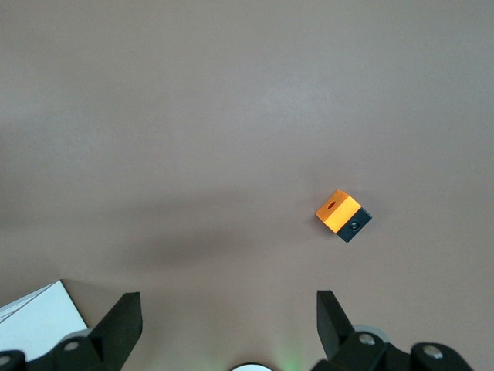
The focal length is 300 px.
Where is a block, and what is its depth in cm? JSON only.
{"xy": [342, 214], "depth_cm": 56.5}
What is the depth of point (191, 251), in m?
0.652
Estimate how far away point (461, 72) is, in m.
0.597
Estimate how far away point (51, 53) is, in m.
0.587
